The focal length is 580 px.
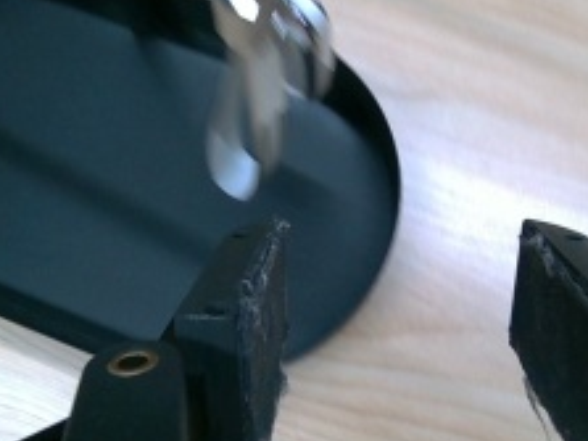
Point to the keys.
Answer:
(259,48)

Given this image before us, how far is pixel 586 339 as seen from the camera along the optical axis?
0.247 feet

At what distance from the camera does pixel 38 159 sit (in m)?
0.275

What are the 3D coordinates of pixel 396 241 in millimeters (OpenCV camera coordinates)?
(46, 9, 253)

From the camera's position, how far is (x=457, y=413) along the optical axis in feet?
0.757

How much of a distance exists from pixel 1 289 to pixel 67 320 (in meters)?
0.033

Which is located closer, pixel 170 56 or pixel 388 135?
pixel 388 135

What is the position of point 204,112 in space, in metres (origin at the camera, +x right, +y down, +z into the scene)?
(-0.041, -0.050, 0.275)

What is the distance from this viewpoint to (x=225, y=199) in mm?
262

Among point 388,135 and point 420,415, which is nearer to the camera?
point 420,415

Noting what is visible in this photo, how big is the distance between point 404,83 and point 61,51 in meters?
0.164

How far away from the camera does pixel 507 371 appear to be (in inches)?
9.20

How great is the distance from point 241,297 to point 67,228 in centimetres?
20.6

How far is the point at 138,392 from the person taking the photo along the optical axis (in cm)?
6.7

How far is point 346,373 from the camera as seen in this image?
239mm

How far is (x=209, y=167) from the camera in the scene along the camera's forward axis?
267 mm

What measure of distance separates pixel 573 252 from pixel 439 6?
0.751 feet

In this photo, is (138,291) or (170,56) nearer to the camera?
(138,291)
